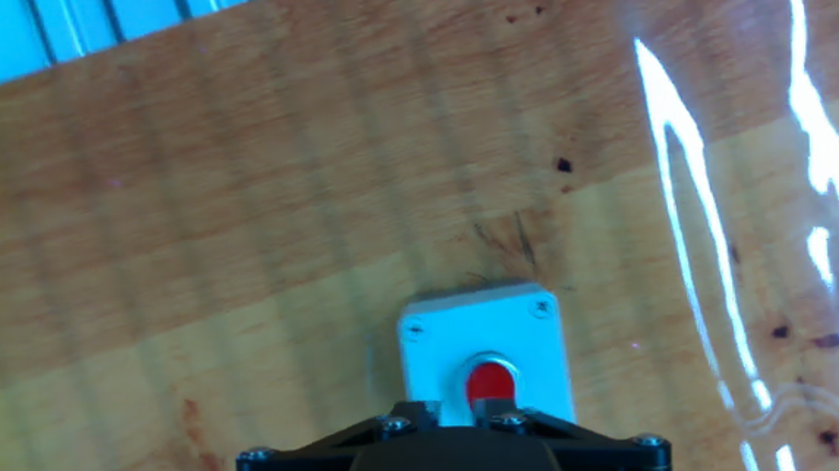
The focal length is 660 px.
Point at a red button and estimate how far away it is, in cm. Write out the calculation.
Position in the image: (489, 385)
Endpoints: (465, 386), (513, 378)
Size in pixels = √((513 - 465)² + (386 - 378)²) = 49 px
True size ≈ 2.2 cm
Depth = focal length × true size / size in pixels = 660 × 2.2 / 49 = 29.6 cm
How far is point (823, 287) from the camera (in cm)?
40.3
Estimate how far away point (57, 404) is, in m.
0.378
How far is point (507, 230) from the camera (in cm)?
39.1
